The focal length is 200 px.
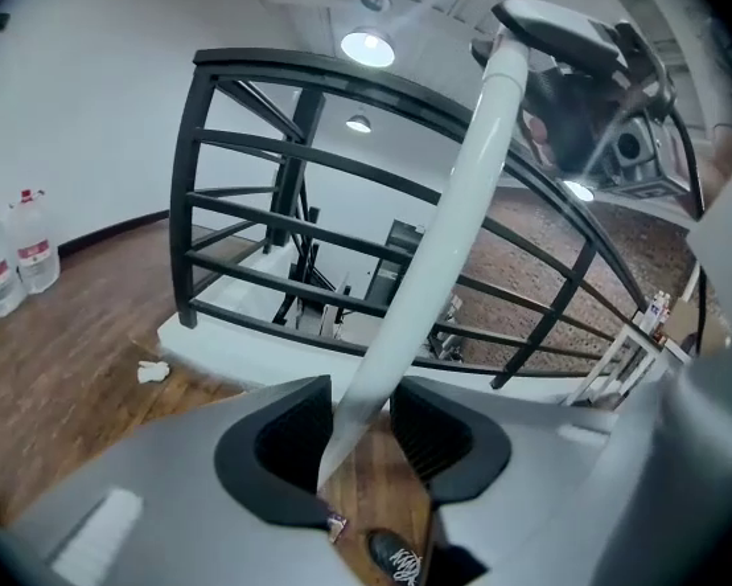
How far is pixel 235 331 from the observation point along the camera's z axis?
68.2cm

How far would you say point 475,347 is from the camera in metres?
4.812

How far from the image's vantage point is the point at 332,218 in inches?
216.26

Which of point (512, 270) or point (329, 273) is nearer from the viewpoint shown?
point (512, 270)

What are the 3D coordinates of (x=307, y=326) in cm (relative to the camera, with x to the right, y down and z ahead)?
(-151.4, 86.5, 499.7)

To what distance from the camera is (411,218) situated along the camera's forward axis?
18.930ft

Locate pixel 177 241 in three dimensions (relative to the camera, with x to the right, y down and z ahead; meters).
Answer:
(-0.566, -0.150, 0.447)

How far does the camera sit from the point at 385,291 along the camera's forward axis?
707.9 centimetres

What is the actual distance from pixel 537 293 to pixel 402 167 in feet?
15.169

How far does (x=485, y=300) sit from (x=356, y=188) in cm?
468.6

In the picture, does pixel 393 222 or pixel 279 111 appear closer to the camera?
pixel 279 111

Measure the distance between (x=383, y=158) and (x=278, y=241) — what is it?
4.854 meters

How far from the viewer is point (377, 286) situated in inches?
274.02

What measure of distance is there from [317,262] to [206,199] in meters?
5.793

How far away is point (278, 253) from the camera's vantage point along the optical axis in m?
1.442

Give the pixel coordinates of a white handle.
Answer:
(448, 228)

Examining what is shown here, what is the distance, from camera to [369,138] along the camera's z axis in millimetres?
4541

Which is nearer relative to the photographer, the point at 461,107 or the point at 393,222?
the point at 461,107
